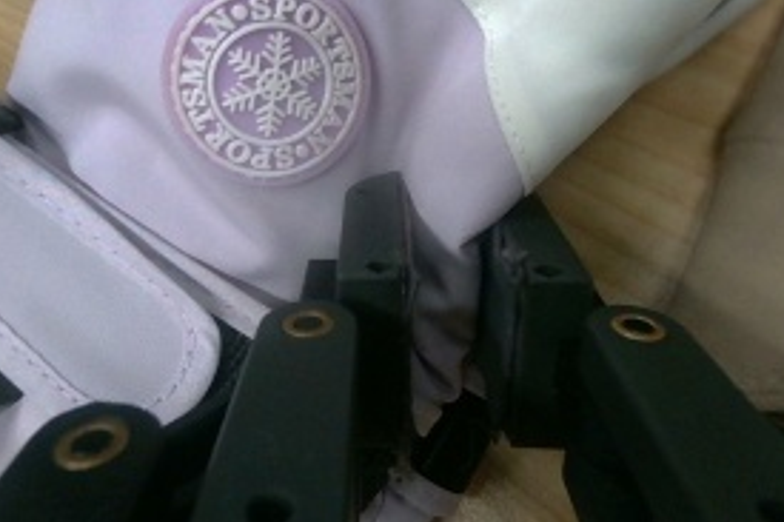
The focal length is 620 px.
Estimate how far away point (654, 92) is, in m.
0.13
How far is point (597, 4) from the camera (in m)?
0.09
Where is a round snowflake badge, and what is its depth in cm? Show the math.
Position in the image: (272, 78)
Endpoints: (194, 17), (343, 145)
Span in pixels = sqrt((343 - 194)**2 + (145 - 17)**2) = 196 px
Real span ~ 2.8 cm
Depth = focal length * real span / span in pixels = 620 * 2.8 / 196 = 8.9 cm
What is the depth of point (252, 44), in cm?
8.9
